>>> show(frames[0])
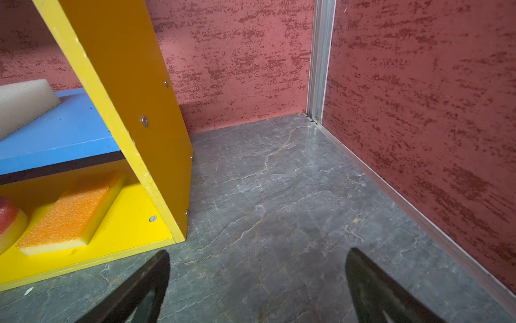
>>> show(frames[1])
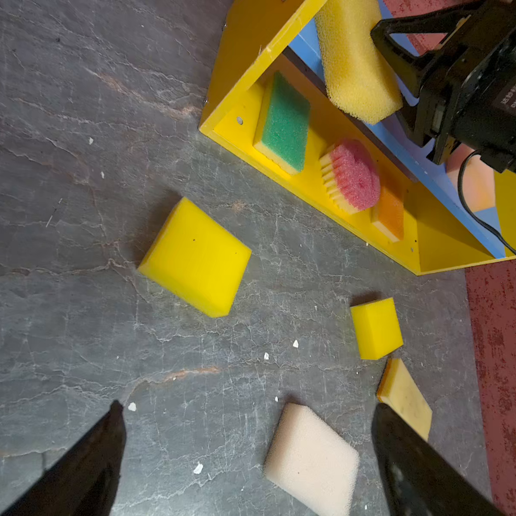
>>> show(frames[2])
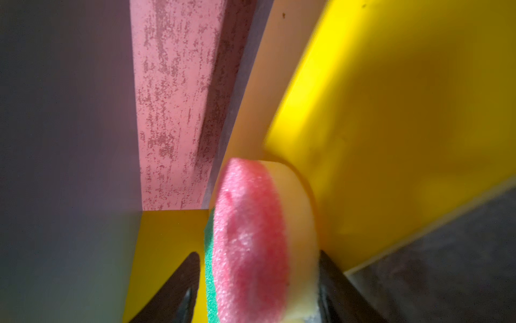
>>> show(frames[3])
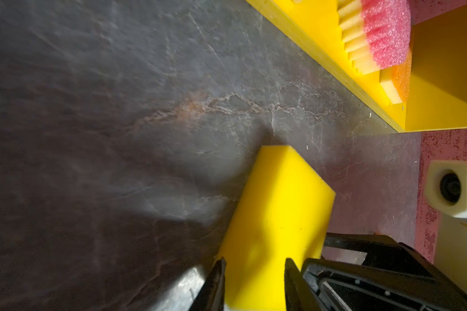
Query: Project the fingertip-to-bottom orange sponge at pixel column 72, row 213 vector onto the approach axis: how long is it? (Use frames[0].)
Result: 12.1 cm
